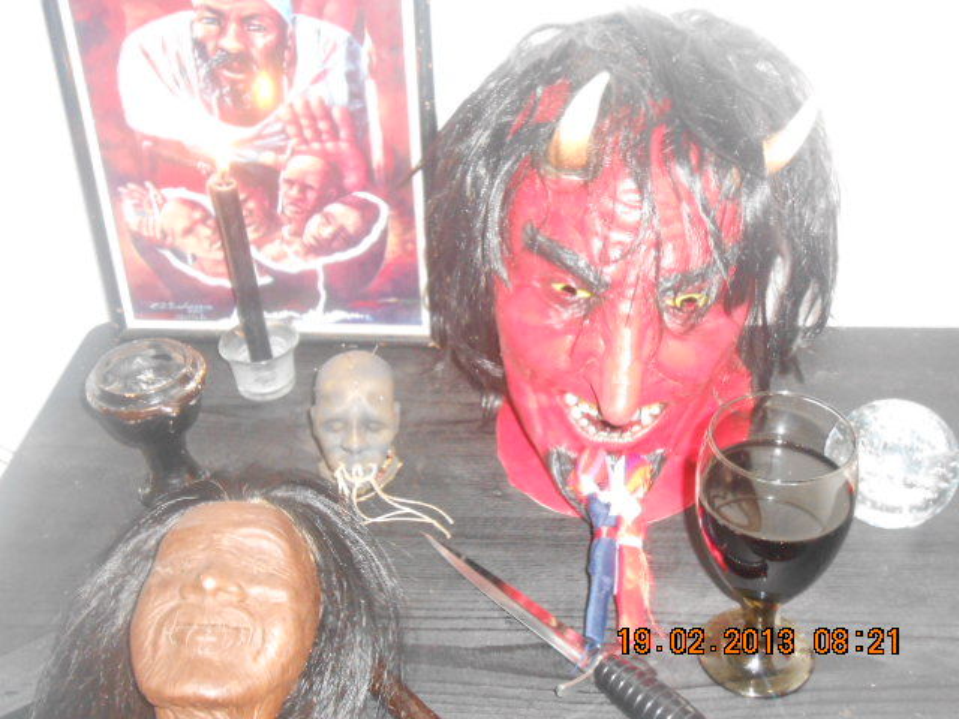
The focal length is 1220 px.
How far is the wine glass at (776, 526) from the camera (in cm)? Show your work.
Endpoints: (776, 390), (776, 698)
True size ≈ 16.4 cm
Size in pixels = 698 - 390 = 308 px
Distance = focal length × true size / size in pixels = 1220 × 16.4 / 308 = 65.0 cm
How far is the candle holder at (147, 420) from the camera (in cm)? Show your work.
Endpoints: (147, 338), (147, 505)
True size ≈ 11.1 cm
Size in pixels = 505 - 338 = 167 px
Distance = focal length × true size / size in pixels = 1220 × 11.1 / 167 = 81.1 cm
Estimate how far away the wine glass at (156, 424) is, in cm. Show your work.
Endpoints: (146, 338), (148, 505)
True size ≈ 11.2 cm
Size in pixels = √((148 - 146)² + (505 - 338)²) = 167 px
Distance = focal length × true size / size in pixels = 1220 × 11.2 / 167 = 81.8 cm
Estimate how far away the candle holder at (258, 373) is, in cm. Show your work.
Endpoints: (271, 319), (271, 401)
True size ≈ 6.1 cm
Size in pixels = 401 - 319 = 82 px
Distance = focal length × true size / size in pixels = 1220 × 6.1 / 82 = 90.8 cm
